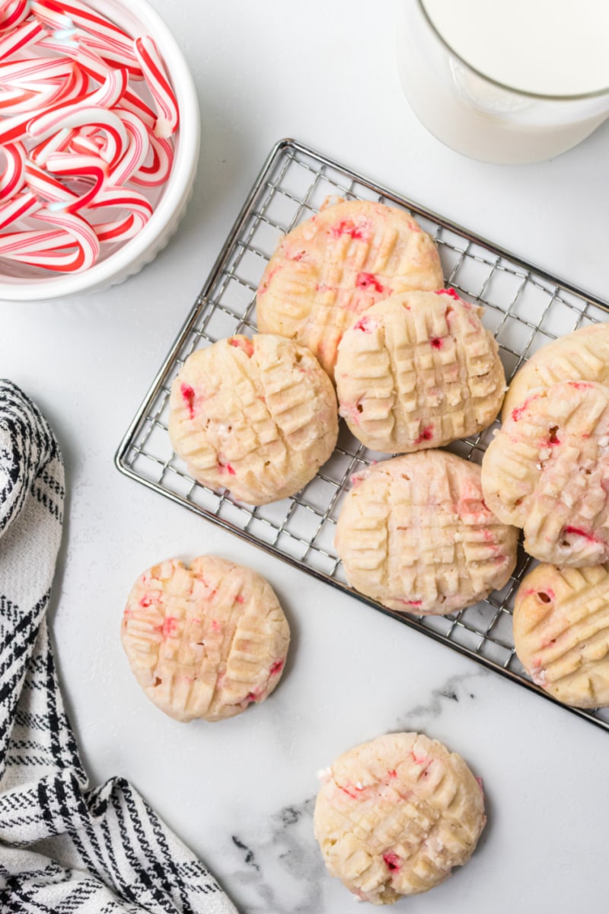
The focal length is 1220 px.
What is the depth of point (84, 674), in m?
0.480
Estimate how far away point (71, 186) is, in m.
0.431
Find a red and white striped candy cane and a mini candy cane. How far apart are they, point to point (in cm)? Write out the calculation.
Red and white striped candy cane: at (158, 87), depth ≈ 41.9 cm
Mini candy cane: at (100, 75), depth ≈ 41.9 cm
Difference across the image ≈ 2.0 cm
Depth difference = 41.9 - 41.9 = 0.0 cm
Total distance = √(difference across the image² + depth difference²) = √(2.0² + 0.0²) = 2.0 cm
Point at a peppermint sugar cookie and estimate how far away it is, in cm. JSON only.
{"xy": [342, 273], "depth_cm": 43.8}
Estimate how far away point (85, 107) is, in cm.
40.7
